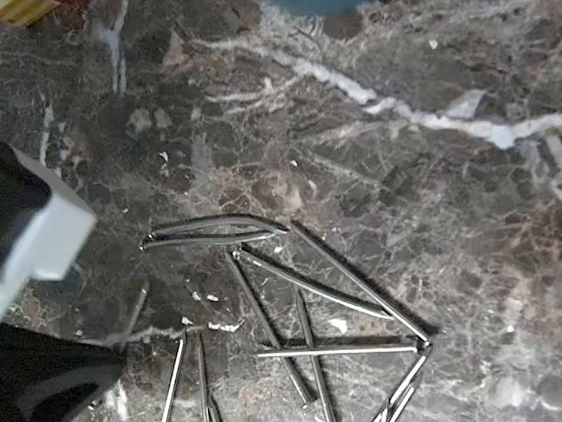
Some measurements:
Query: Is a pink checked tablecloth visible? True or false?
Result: False.
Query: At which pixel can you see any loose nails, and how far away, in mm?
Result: (292, 384), 213mm
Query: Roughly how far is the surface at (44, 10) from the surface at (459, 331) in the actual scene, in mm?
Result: Roughly 258mm in a straight line.
